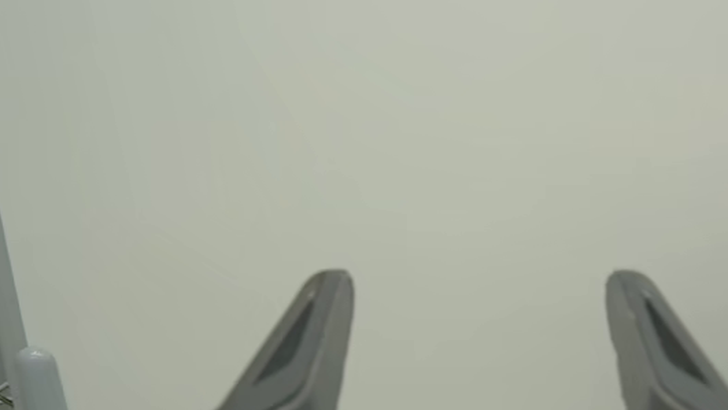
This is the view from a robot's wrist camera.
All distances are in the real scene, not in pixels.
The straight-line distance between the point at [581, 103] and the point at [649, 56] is 8.1 cm.
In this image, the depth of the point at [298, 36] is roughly 65.2 cm.
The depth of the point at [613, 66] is 63.9 cm.
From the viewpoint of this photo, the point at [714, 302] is 71.1 cm away.
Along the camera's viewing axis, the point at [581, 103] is 65.3 cm out.
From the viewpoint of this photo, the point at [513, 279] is 71.5 cm away.
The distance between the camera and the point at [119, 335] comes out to 75.9 cm.
